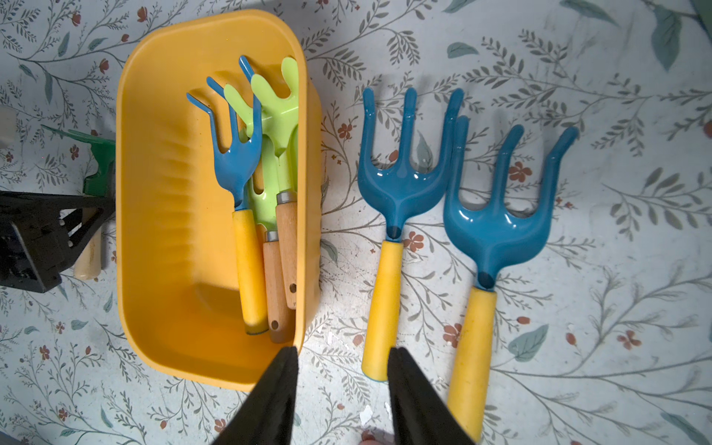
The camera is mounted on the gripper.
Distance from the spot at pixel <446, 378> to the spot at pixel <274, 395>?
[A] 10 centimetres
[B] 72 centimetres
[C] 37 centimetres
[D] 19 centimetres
[D] 19 centimetres
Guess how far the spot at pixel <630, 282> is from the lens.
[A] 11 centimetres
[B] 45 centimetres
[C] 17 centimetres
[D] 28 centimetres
[C] 17 centimetres
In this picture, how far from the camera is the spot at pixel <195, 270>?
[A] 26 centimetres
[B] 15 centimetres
[A] 26 centimetres
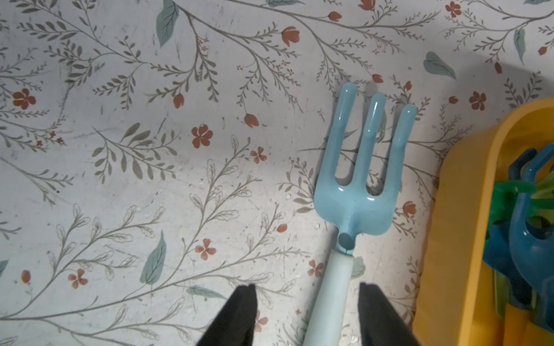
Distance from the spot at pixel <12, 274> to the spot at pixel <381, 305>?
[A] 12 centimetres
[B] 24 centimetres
[B] 24 centimetres
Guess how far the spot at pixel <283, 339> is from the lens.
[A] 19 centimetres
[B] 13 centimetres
[A] 19 centimetres
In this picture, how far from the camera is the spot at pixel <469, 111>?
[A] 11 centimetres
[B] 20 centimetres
[B] 20 centimetres
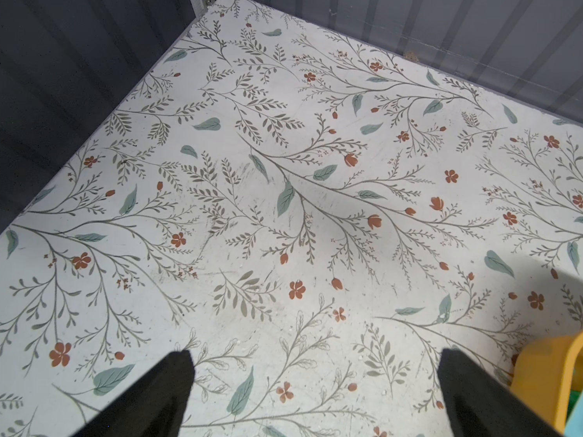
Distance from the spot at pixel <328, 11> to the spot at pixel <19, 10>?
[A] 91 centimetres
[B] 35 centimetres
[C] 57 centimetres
[B] 35 centimetres
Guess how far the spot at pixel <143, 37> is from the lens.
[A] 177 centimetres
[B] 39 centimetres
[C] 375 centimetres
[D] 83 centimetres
[B] 39 centimetres
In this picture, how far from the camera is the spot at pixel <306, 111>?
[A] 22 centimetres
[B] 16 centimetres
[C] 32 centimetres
[C] 32 centimetres
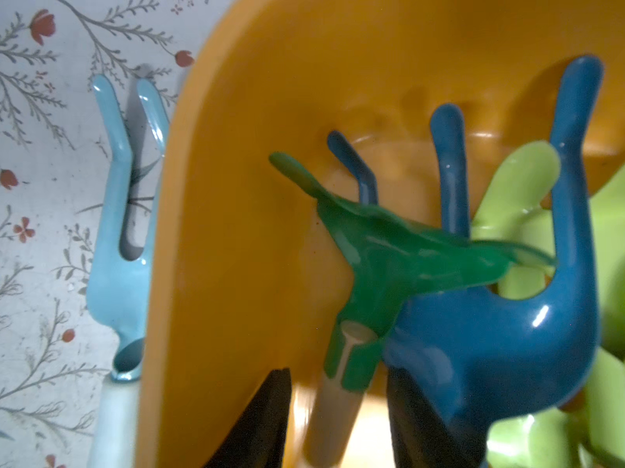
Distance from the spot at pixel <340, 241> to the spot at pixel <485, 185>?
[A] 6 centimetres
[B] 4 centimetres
[A] 6 centimetres
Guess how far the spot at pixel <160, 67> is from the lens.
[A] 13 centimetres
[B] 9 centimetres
[A] 13 centimetres
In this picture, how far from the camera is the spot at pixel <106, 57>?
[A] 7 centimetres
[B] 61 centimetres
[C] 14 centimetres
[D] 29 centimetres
[C] 14 centimetres
